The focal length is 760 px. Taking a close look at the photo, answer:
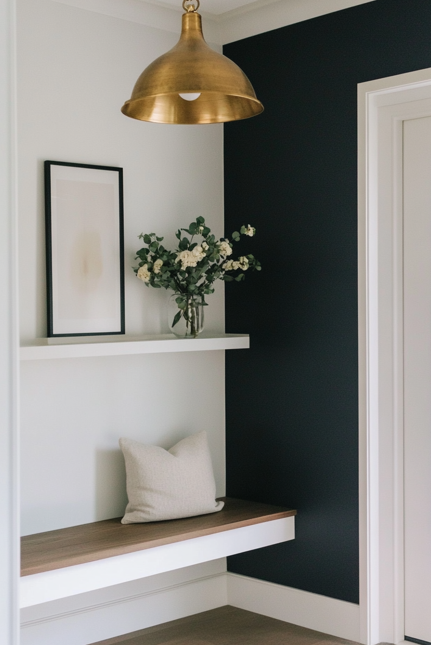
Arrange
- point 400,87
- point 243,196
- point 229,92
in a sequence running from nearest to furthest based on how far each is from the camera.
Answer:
1. point 229,92
2. point 400,87
3. point 243,196

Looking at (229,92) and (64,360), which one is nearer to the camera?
(229,92)

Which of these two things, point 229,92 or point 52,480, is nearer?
point 229,92

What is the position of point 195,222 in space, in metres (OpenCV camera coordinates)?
(-0.09, -0.45, 3.40)

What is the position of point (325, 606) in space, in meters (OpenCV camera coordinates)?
(0.47, 1.23, 3.29)

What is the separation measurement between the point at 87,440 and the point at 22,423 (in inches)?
12.5

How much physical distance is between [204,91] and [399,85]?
5.20ft

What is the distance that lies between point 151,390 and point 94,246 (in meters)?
0.72

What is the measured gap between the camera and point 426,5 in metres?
2.92

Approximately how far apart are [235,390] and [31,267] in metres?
1.22

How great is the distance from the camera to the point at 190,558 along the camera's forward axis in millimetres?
3042

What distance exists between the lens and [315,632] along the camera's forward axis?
10.9 feet

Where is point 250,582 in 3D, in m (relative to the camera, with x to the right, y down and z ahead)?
(0.17, 1.24, 3.61)

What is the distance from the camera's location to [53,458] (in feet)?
10.1

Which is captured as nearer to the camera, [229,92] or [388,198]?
[229,92]

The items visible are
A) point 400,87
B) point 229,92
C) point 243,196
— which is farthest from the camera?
point 243,196

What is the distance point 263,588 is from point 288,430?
0.76 meters

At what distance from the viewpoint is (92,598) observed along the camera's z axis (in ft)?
10.5

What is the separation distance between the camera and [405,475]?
3133mm

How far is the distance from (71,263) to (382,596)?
6.20 feet

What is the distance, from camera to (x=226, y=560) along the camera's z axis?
12.3 ft

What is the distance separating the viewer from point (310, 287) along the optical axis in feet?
11.1

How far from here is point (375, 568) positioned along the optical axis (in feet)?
10.4
